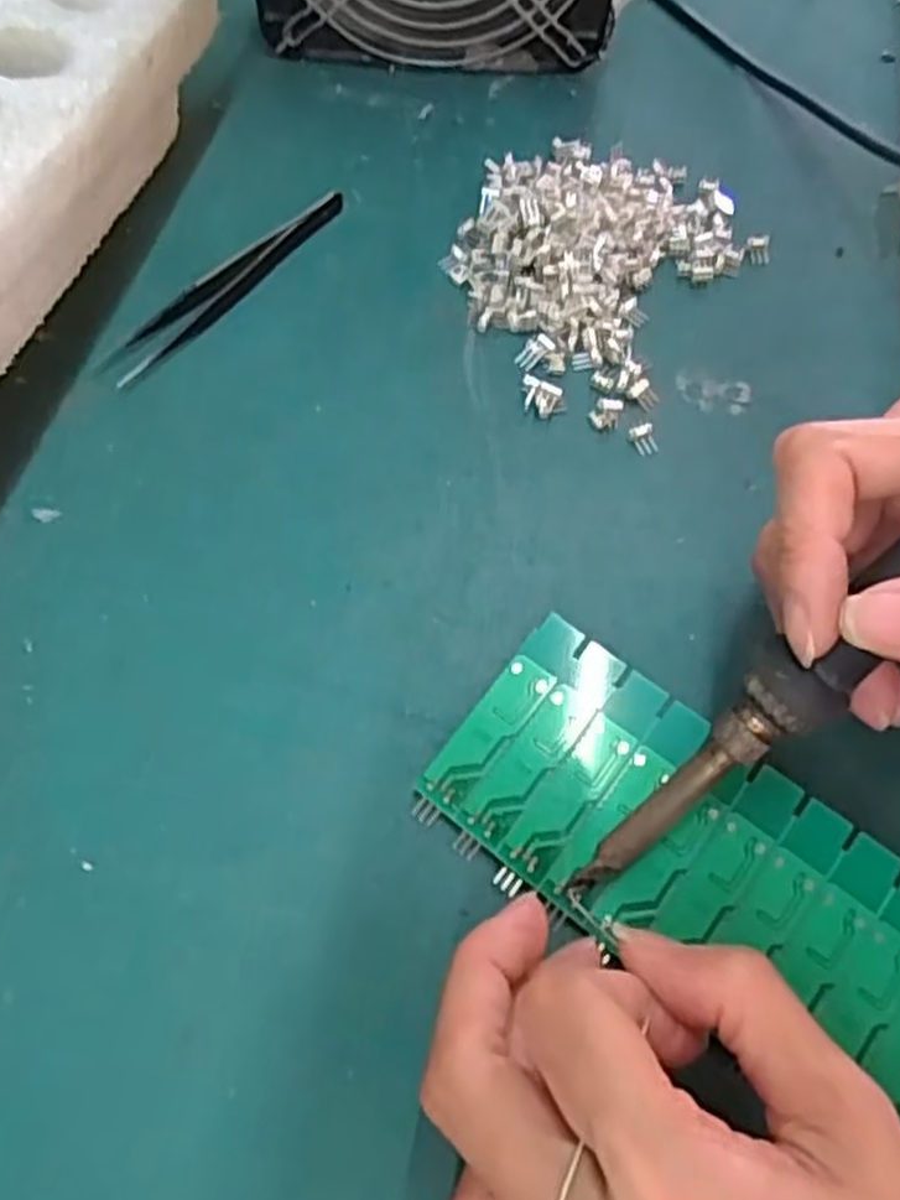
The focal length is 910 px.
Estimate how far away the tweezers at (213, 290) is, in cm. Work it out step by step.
Edges: (116, 381), (343, 197)
Actual size across the line of sight: about 10.8 cm
Size in the image = sqrt((343 - 116)^2 + (381 - 197)^2) = 292 px
Depth = focal length * actual size / size in the image = 910 * 10.8 / 292 = 33.7 cm
